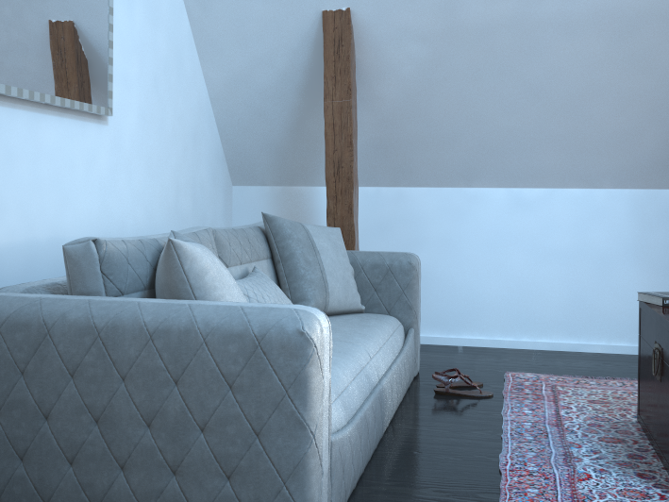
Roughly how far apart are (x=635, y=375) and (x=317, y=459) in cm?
277

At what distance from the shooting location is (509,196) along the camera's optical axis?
16.3ft

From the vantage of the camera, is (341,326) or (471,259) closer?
(341,326)

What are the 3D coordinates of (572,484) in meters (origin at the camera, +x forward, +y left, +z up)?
(2.64, -0.74, -0.72)

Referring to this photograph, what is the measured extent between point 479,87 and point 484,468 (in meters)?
2.36

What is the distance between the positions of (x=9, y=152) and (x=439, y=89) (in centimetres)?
244

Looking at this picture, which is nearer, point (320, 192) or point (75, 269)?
point (75, 269)

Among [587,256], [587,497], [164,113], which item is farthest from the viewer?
[587,256]

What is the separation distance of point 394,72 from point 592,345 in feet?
6.42

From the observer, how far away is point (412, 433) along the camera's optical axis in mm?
3187

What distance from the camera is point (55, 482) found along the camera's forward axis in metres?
2.10

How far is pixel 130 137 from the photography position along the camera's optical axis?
12.7ft

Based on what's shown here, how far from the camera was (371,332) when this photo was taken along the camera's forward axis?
3.49 meters

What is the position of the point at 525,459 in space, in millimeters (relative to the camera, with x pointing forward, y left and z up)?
(2866, -640, -698)

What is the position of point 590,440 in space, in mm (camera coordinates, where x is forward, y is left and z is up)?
(3136, -940, -694)

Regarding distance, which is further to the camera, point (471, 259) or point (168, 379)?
point (471, 259)

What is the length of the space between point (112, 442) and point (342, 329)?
1.52 metres

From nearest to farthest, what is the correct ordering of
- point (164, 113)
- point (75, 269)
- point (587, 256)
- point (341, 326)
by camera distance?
1. point (75, 269)
2. point (341, 326)
3. point (164, 113)
4. point (587, 256)

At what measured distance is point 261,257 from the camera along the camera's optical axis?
3.69m

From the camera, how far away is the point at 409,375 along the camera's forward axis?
3854mm

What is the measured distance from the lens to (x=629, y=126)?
453 centimetres

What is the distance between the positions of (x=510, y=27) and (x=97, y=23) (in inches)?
81.1

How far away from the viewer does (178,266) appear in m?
2.26
